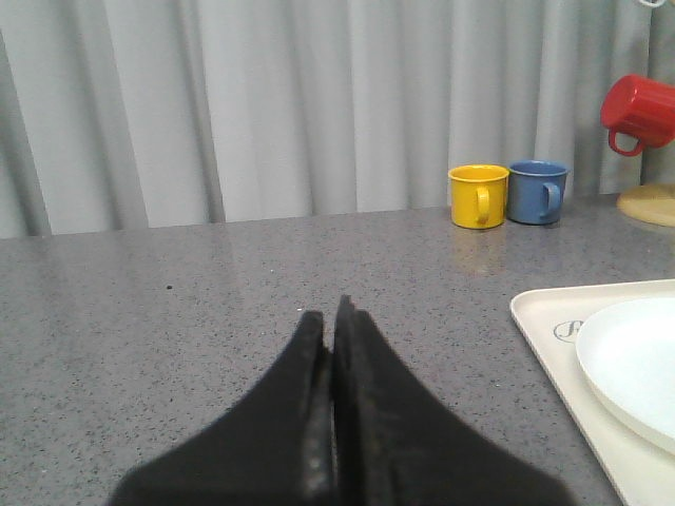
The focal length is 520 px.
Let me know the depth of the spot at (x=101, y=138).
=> 0.752 metres.
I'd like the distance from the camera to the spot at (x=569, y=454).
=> 0.320 metres.
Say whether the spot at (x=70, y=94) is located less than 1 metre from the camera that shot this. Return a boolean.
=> True
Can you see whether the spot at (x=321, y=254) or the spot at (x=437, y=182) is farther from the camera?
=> The spot at (x=437, y=182).
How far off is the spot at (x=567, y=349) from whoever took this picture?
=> 0.416 metres.
